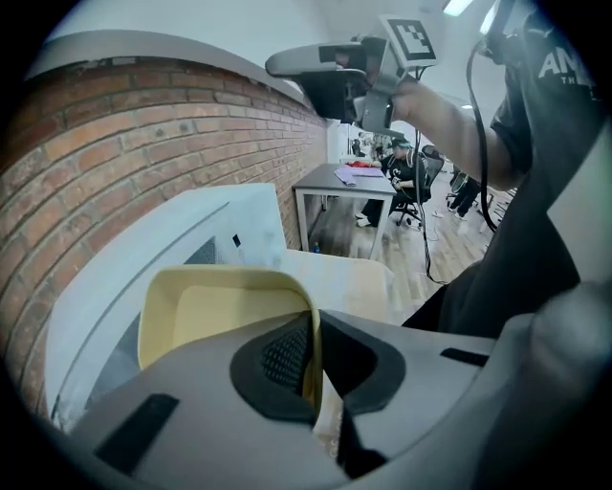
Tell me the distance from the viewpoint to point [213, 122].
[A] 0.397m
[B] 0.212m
A
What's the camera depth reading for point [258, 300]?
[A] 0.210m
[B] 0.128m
B
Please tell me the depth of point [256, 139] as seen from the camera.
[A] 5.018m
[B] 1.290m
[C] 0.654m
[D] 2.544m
C
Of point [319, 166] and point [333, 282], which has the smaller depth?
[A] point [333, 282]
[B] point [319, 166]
A
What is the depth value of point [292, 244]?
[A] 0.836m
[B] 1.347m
B
